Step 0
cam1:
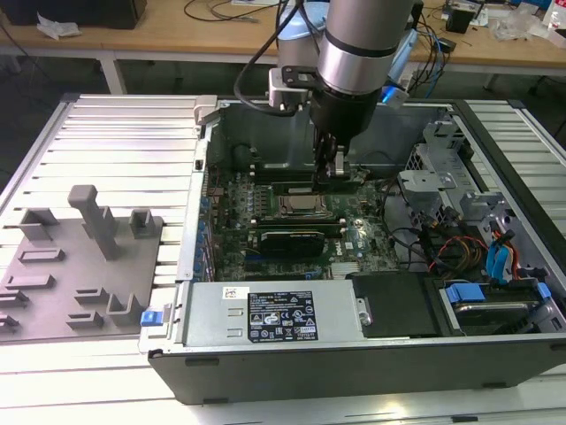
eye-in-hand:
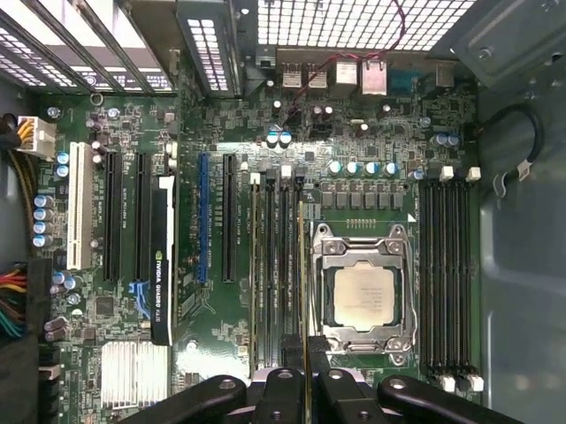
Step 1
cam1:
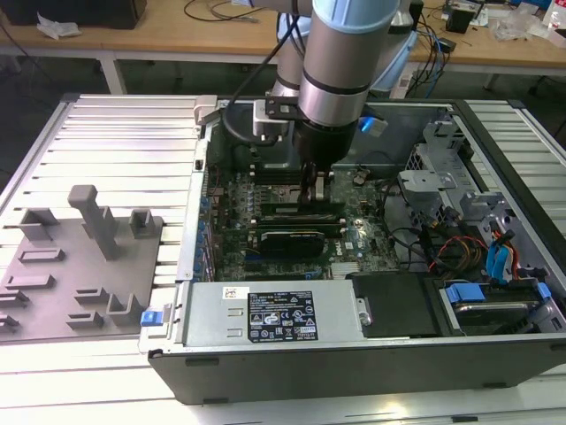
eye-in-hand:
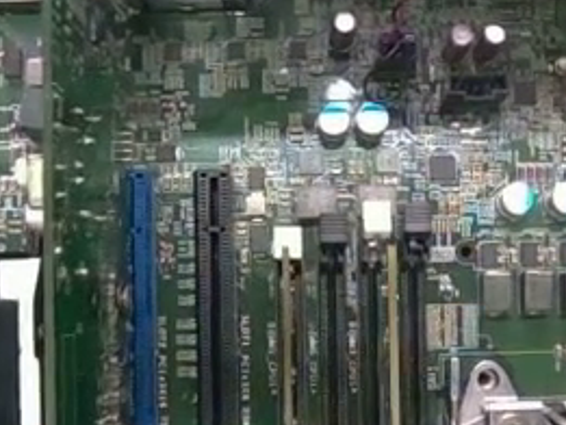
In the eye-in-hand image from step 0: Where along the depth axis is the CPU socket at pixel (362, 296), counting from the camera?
24.7 cm
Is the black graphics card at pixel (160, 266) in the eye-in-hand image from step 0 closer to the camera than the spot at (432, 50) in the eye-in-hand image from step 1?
yes
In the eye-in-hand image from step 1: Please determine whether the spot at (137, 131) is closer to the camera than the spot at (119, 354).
no
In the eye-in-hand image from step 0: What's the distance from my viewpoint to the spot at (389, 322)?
24.8 cm
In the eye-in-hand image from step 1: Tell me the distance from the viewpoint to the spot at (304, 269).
21.3 cm
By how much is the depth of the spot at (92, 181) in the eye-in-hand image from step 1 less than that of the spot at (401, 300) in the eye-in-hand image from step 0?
7.9 cm
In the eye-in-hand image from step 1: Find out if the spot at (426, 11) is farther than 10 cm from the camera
yes
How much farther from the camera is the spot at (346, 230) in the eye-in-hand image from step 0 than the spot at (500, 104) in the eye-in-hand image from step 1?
3.5 cm
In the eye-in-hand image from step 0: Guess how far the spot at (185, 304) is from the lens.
19.6 cm
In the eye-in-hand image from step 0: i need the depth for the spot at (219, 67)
20.7 cm
